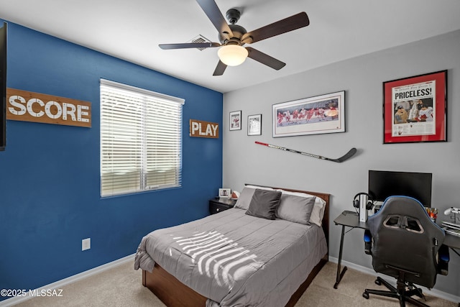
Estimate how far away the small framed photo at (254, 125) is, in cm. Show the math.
Edges: (254, 114), (254, 135)
Physical size ≈ 38.3 cm
Size in pixels = 135 − 114 = 21 px
Focal length ≈ 210 px
Depth = focal length × physical size ÷ size in pixels = 210 × 38.3 ÷ 21 = 383.0 cm
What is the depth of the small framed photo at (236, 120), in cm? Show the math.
Edges: (235, 111), (235, 130)
Physical size ≈ 37.8 cm
Size in pixels = 130 − 111 = 19 px
Depth = focal length × physical size ÷ size in pixels = 210 × 37.8 ÷ 19 = 417.8 cm
